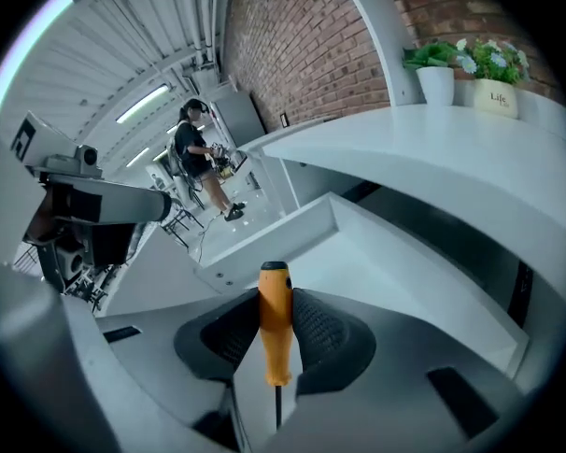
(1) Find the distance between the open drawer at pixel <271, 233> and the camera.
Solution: 0.24 m
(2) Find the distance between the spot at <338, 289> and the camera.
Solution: 0.20 m
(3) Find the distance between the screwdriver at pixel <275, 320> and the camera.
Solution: 0.10 m
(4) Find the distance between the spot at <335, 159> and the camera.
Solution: 0.08 m
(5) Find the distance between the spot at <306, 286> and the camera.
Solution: 0.22 m
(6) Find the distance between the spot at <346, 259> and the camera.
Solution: 0.23 m
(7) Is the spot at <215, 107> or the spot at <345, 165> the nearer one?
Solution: The spot at <345, 165>
